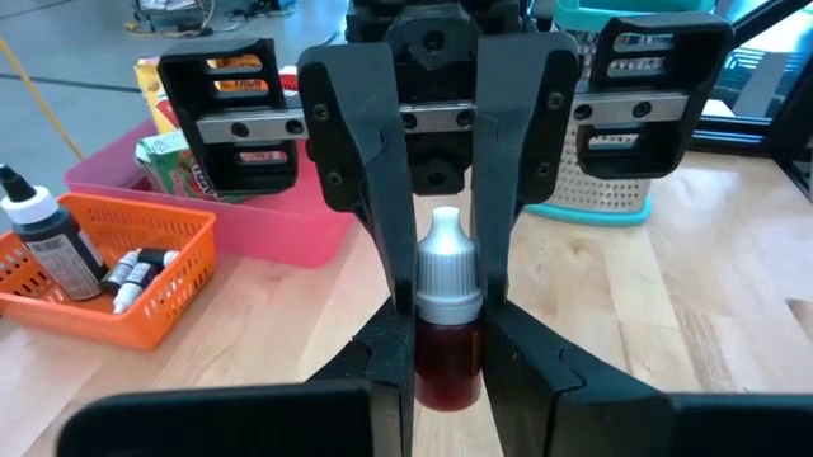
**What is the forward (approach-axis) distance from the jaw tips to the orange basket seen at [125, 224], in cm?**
24.7 cm

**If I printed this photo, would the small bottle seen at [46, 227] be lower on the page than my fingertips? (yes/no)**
no

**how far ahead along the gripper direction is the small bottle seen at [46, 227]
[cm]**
17.9 cm

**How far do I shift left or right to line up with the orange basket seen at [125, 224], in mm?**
left 265 mm

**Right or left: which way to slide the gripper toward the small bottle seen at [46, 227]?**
left

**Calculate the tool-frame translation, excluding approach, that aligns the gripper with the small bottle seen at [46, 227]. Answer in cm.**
left 27.3 cm, down 4.1 cm

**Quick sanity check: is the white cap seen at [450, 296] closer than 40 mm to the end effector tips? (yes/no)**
yes

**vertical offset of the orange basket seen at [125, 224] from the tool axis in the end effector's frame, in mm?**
down 62 mm

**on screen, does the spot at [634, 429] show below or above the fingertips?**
below

